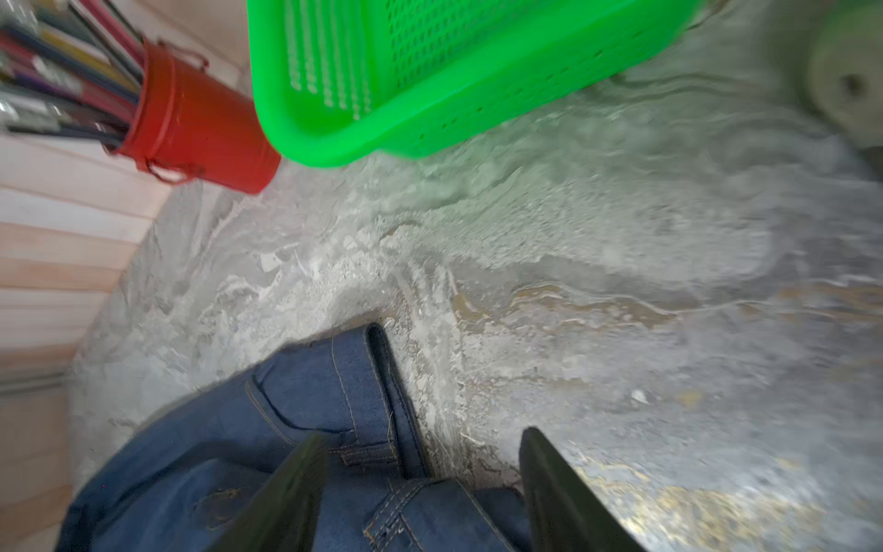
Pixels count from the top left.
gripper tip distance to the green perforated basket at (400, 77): 25 cm
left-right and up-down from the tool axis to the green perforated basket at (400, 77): left 2 cm; up 11 cm
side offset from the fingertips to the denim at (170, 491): left 26 cm
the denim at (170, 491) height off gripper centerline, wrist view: down 24 cm
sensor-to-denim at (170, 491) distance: 31 cm
